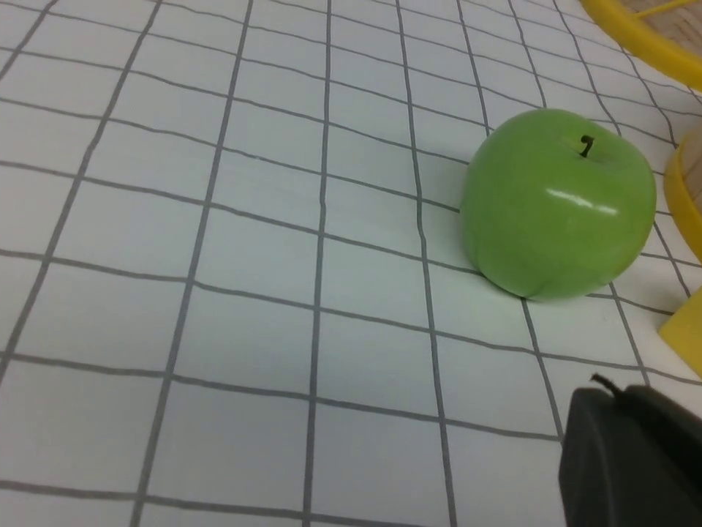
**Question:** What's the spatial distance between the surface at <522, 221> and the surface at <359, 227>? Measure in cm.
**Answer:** 7.1

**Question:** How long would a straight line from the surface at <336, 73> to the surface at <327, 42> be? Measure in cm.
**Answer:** 3.1

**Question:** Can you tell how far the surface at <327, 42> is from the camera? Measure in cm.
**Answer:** 38.5

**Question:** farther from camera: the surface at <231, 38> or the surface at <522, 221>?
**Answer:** surface at <231, 38>

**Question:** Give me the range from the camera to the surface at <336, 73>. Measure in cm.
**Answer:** 36.6

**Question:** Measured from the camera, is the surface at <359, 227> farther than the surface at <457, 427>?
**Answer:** Yes

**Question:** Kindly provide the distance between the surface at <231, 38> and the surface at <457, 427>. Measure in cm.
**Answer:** 24.1

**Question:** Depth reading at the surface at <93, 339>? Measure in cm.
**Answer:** 21.3

